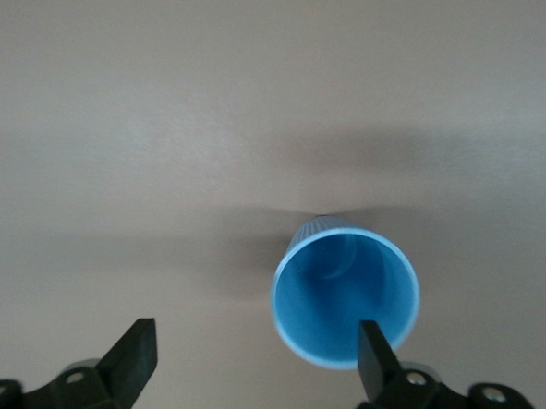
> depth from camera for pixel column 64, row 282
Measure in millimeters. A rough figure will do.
308
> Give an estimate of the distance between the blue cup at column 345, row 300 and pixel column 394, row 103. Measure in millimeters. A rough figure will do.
153
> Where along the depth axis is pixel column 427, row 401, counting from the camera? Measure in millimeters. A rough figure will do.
95
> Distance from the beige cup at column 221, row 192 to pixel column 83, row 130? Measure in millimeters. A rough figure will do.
not in this picture
